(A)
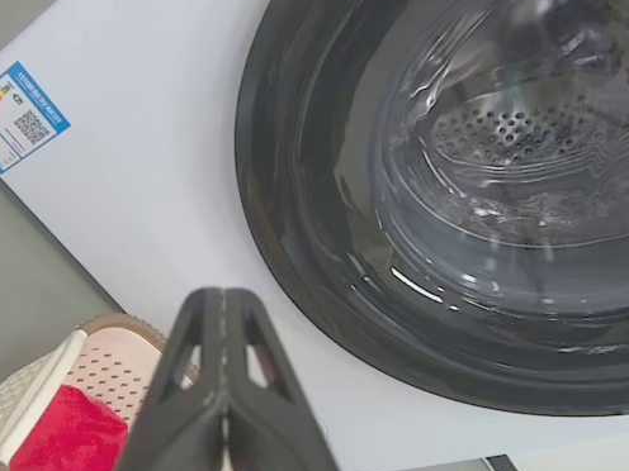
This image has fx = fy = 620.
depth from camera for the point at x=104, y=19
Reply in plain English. Measured from the camera, the point at x=104, y=19 is 47.2 centimetres away.
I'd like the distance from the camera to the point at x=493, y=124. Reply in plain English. In camera coordinates, the point at x=493, y=124 has a depth of 50.6 centimetres.
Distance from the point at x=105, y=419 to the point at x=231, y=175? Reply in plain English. In the real scene, the point at x=231, y=175 and the point at x=105, y=419 are separated by 26.0 centimetres, point to point.
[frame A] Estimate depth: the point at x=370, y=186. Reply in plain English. The estimated depth of the point at x=370, y=186 from the camera is 51.6 centimetres.
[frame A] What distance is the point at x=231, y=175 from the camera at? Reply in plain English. The distance between the camera and the point at x=231, y=175 comes out to 53.0 centimetres.
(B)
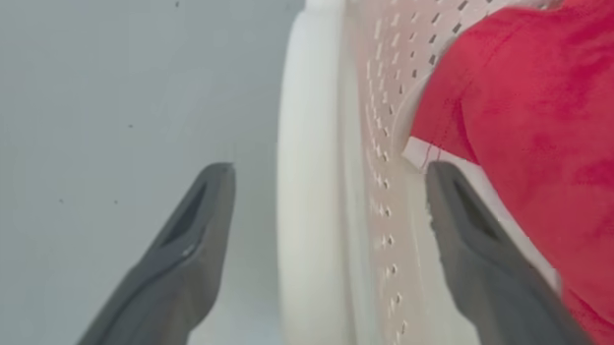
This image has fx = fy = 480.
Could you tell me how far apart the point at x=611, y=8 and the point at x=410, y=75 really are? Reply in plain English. The Euclidean distance from the point at x=611, y=8 to the point at x=410, y=75 measures 8.7 centimetres.
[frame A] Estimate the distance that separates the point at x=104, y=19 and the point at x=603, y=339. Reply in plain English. The actual distance between the point at x=104, y=19 and the point at x=603, y=339 is close to 48.5 centimetres.
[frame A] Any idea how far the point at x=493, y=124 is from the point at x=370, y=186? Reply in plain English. As the crow flies, the point at x=493, y=124 to the point at x=370, y=186 is 10.4 centimetres.
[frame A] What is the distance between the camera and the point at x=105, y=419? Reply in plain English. The point at x=105, y=419 has a depth from the camera of 56.3 centimetres.
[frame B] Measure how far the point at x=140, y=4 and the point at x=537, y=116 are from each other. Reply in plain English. Measured point to point, the point at x=140, y=4 and the point at x=537, y=116 are 20.9 centimetres apart.
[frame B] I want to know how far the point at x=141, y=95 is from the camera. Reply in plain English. The photo places the point at x=141, y=95 at a depth of 25.4 centimetres.
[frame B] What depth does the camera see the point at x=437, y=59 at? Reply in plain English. From the lens, the point at x=437, y=59 is about 21.3 centimetres away.
